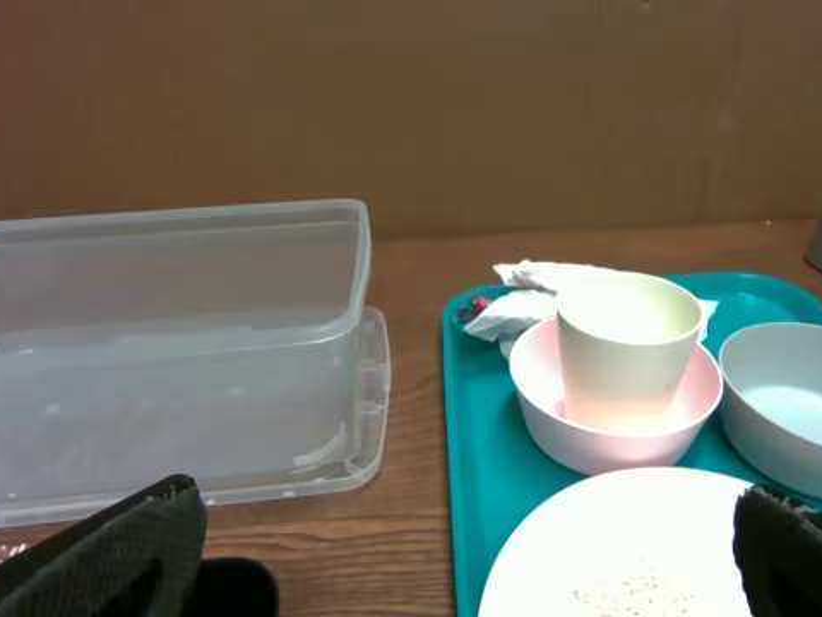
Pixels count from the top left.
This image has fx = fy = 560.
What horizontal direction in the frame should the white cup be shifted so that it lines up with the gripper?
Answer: Left.
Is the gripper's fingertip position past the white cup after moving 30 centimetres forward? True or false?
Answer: True.
